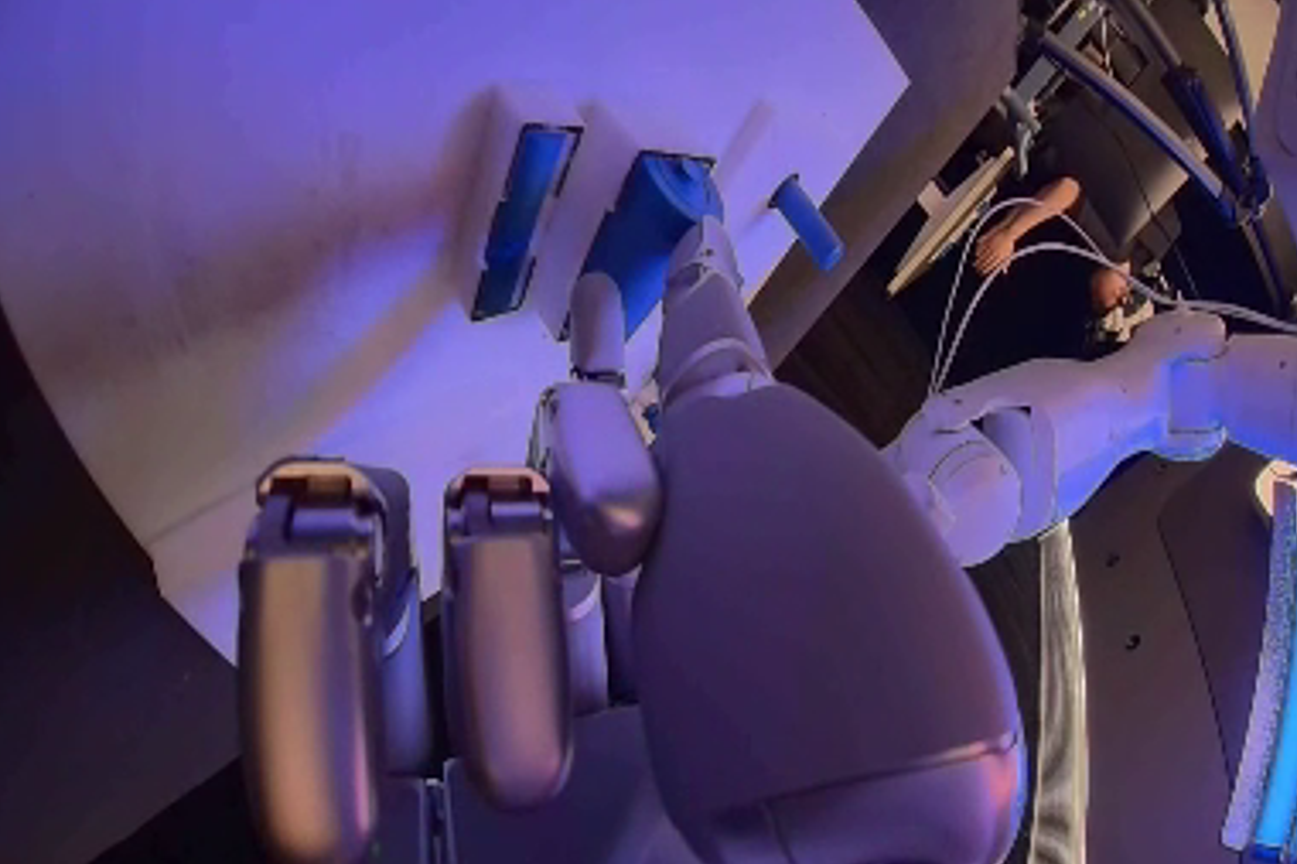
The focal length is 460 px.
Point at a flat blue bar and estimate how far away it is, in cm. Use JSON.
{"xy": [523, 220], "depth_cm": 11.4}
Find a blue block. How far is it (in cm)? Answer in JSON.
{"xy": [646, 230], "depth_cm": 12.7}
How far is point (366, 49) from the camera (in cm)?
6.4
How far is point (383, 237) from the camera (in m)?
0.10
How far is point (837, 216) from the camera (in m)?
0.37
